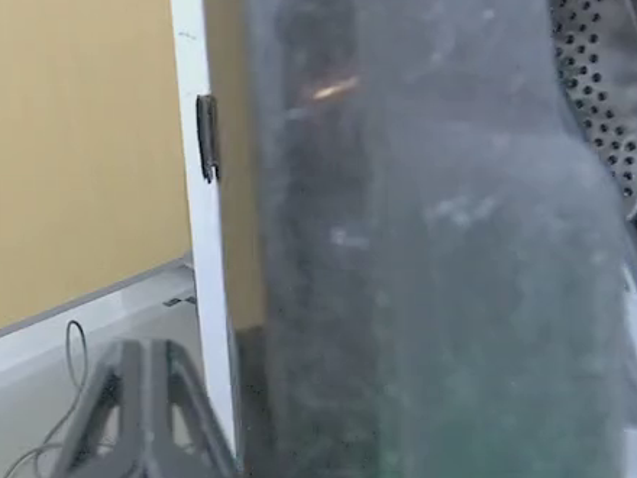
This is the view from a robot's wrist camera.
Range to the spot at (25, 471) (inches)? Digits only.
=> 33.7
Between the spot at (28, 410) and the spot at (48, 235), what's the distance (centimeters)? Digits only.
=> 32.3
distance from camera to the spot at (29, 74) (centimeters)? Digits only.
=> 105.3
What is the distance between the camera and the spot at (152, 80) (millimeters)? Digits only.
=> 1258
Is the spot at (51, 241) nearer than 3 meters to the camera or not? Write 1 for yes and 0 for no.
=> 1
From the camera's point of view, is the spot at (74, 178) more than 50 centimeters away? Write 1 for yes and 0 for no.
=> 1
